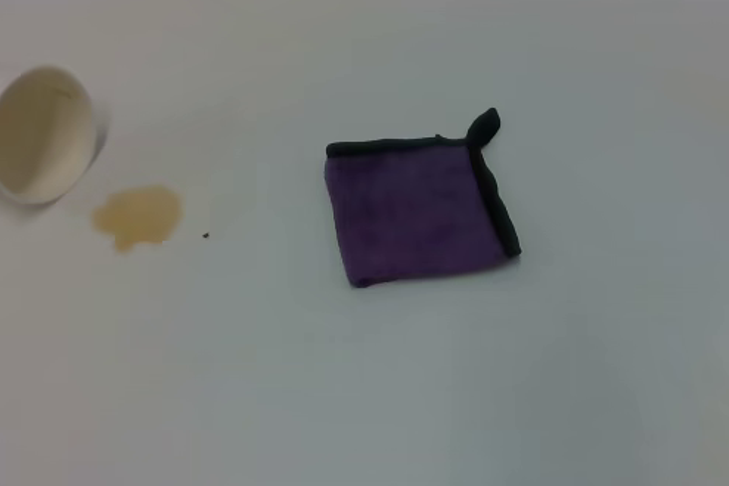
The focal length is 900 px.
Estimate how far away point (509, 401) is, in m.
0.524
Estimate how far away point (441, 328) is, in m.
0.550
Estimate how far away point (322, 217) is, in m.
0.594
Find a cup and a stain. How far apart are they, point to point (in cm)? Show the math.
Cup: pixel (34, 113), depth ≈ 58.6 cm
Stain: pixel (145, 214), depth ≈ 59.4 cm
Gap across the image ≈ 9.4 cm
Depth gap = 59.4 − 58.6 = 0.8 cm
Straight-line distance = √(gap across the image² + depth gap²) = √(9.4² + 0.8²) = 9.4 cm
